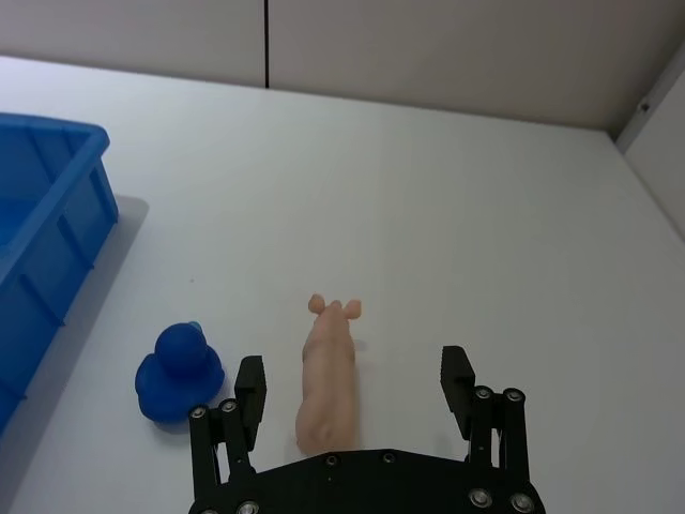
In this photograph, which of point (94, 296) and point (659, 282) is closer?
point (94, 296)

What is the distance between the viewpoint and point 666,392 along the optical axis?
291 mm

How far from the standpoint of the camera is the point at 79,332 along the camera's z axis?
26.6 cm

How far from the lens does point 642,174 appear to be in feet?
1.506

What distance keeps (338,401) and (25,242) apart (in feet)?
0.609

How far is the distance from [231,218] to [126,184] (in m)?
0.098

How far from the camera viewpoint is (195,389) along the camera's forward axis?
0.226 m

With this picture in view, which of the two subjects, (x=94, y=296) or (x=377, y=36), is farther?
(x=377, y=36)

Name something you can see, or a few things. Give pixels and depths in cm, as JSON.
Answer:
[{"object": "pink pig", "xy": [326, 387], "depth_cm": 22.1}]

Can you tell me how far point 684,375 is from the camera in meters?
0.302

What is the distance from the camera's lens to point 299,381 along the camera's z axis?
0.864ft

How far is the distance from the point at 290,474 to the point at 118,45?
0.525m

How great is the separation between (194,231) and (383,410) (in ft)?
0.654

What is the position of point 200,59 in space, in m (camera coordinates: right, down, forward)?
(-0.160, -0.228, 0.481)

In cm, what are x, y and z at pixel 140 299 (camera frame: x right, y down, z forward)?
(-13.7, 2.9, 28.9)

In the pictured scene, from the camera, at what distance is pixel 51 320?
0.254 metres

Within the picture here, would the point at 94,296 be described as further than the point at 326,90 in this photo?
No

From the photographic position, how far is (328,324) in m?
0.249
